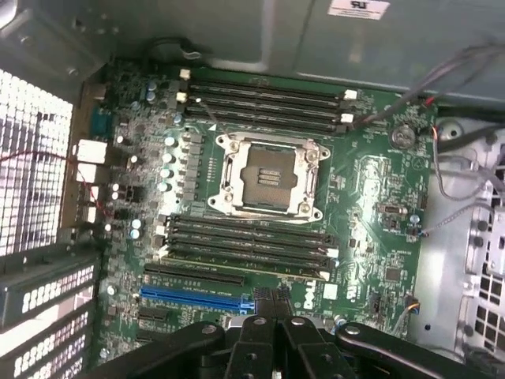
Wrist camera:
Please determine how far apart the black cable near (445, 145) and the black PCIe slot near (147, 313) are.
The actual distance between the black cable near (445, 145) and the black PCIe slot near (147, 313) is close to 314 mm.

